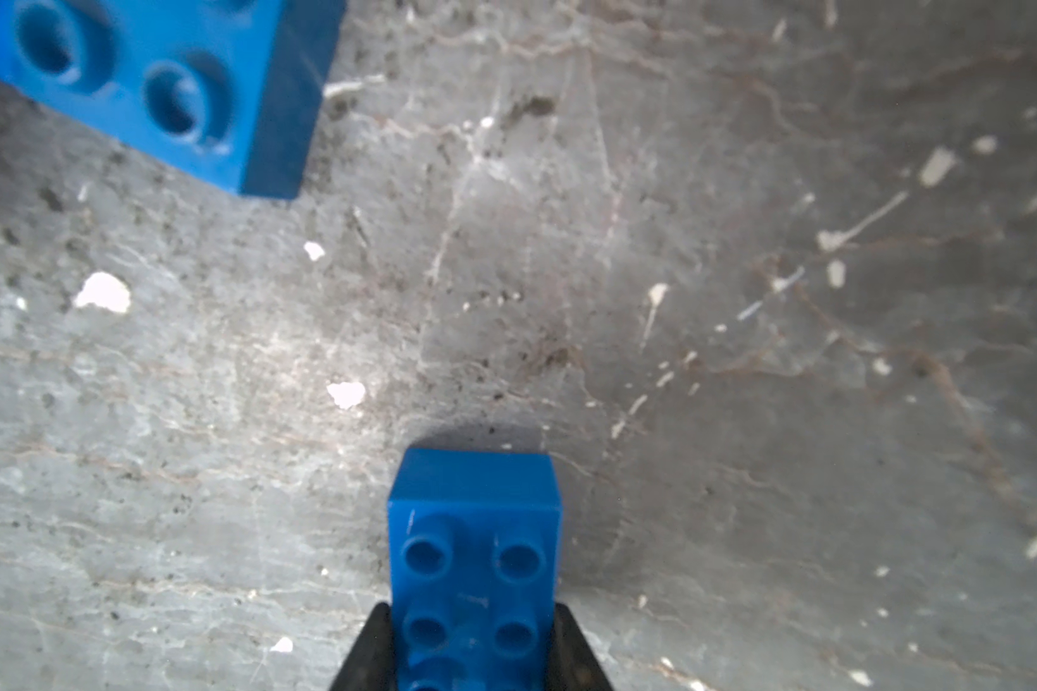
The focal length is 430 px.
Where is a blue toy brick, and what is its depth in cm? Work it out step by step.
Position in the image: (476, 507)
Endpoints: (392, 603), (553, 603)
Apparent size = 553 - 392 = 161 px
Real size ≈ 3.1 cm
Depth = focal length * real size / apparent size = 430 * 3.1 / 161 = 8.3 cm
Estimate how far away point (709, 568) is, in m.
0.101
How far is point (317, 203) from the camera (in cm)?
7.8
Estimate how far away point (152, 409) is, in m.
0.093
